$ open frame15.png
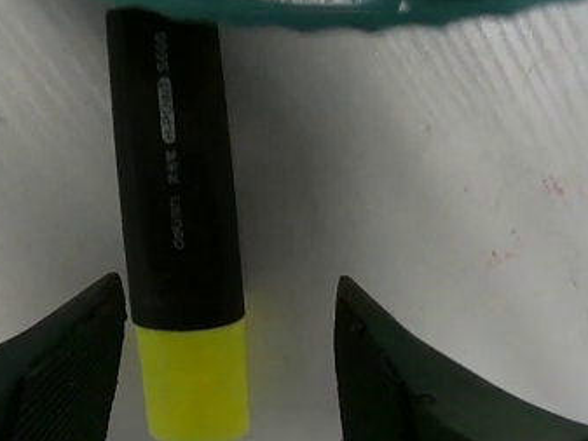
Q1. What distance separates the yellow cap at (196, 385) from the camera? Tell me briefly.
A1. Maybe 166mm.

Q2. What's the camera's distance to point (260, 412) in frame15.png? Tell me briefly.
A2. Around 186mm.

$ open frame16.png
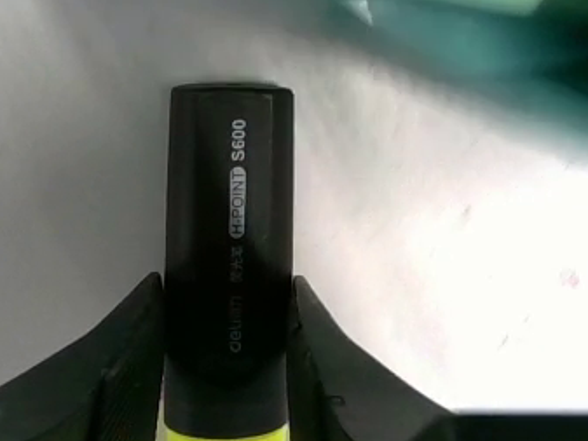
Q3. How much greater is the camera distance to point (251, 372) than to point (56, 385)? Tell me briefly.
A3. 43mm, approximately.

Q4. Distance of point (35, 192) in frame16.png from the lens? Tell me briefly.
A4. Looks like 139mm.

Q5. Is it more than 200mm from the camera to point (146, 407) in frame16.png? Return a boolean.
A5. False

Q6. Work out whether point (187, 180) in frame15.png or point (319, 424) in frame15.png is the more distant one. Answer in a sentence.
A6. I'd go with point (319, 424) in frame15.png.

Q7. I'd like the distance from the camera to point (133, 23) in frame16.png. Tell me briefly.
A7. About 132mm.

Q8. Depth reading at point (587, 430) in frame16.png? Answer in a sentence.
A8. It's 34mm away.

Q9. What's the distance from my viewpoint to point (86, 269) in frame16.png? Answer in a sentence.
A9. The camera is 146mm from point (86, 269) in frame16.png.

